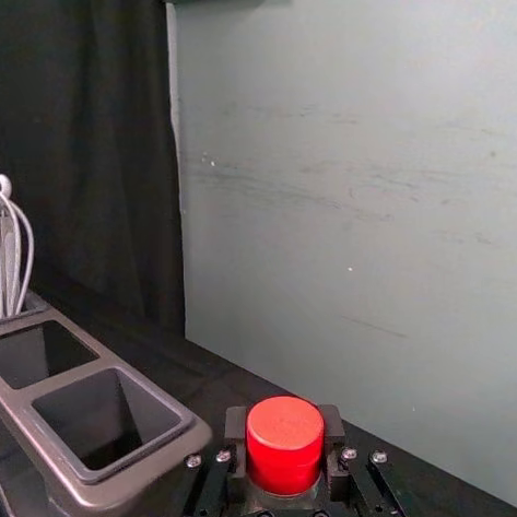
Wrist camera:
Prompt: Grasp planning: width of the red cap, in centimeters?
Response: 2.4 cm.

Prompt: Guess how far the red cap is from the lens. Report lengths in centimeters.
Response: 13.3 cm.

